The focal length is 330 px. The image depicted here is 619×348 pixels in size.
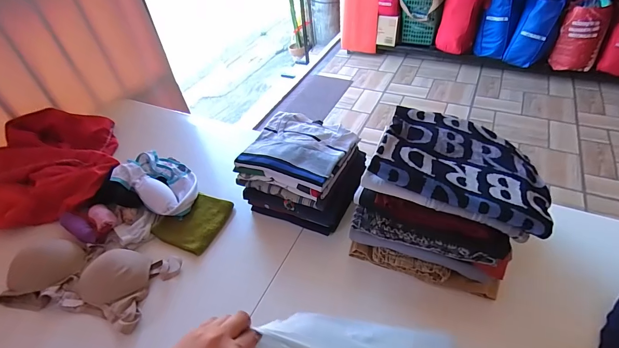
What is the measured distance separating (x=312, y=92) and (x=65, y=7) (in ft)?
5.809

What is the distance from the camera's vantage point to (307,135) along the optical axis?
0.725 meters

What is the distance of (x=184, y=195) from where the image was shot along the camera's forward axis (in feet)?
2.624

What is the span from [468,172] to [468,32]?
234.8 cm

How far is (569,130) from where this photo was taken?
1.998 meters

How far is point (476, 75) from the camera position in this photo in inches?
98.53

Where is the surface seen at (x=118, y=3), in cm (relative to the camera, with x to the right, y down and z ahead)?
(-66.8, -59.7, 116.0)

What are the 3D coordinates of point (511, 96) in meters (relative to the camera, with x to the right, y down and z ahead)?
(1.403, -0.535, 2.299)

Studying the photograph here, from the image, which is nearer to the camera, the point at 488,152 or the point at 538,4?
the point at 488,152

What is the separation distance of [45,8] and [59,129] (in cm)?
37.5

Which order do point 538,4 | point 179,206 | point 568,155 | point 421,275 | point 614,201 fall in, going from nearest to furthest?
point 421,275 < point 179,206 < point 614,201 < point 568,155 < point 538,4

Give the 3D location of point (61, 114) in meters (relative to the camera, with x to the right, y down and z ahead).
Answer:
(-0.760, -0.182, 1.015)

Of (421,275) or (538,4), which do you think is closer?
(421,275)

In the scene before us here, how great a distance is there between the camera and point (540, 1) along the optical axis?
212.5 cm

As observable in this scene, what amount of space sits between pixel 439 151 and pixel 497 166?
0.096m

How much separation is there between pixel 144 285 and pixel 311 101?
83.38 inches

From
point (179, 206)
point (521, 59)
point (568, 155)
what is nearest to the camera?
point (179, 206)

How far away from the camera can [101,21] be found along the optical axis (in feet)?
3.696

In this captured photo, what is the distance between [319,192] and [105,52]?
1015mm

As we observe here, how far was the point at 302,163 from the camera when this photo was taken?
0.668 m

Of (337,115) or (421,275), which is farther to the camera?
(337,115)

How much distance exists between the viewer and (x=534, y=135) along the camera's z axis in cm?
199.5

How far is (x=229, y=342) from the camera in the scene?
0.330 m
